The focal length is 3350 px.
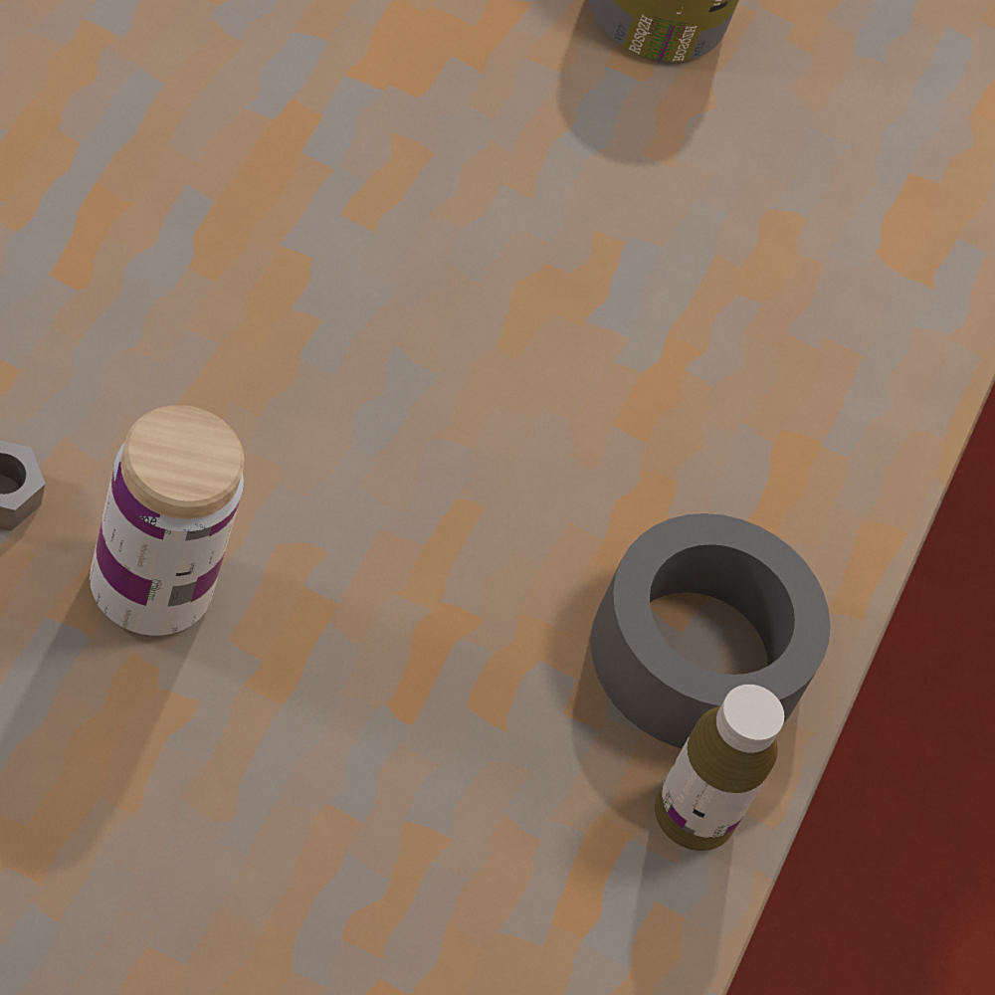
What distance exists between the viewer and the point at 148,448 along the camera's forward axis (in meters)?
1.576

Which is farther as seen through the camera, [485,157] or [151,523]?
[485,157]

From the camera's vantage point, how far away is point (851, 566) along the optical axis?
70.15 inches

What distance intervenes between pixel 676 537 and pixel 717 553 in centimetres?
2.6

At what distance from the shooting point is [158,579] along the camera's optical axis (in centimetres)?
161.5

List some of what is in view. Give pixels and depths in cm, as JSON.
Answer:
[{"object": "jar", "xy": [167, 519], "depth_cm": 157.7}]

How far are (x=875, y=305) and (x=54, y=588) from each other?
506 millimetres

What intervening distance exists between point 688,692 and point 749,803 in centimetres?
6.4

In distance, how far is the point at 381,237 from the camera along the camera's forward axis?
1832 millimetres

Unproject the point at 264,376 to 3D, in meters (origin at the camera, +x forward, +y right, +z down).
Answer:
(1.765, -0.123, -0.064)

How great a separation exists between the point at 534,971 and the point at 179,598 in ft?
0.819

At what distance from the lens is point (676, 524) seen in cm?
171.2

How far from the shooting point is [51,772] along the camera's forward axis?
1613 millimetres

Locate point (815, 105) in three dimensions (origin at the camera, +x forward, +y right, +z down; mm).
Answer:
(1954, 185, -228)

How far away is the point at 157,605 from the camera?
5.366 ft

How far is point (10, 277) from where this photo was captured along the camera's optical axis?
1.764 metres

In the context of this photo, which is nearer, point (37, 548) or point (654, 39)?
point (37, 548)
